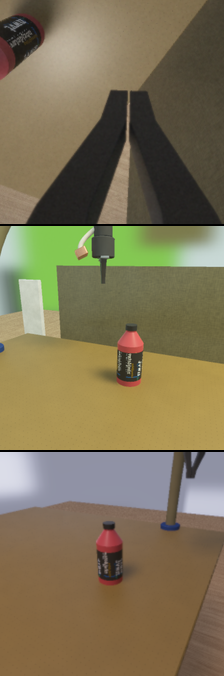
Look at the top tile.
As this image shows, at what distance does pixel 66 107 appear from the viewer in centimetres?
45.0

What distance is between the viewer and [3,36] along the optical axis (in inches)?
9.99

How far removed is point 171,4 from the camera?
275 mm

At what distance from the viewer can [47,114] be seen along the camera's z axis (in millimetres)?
468
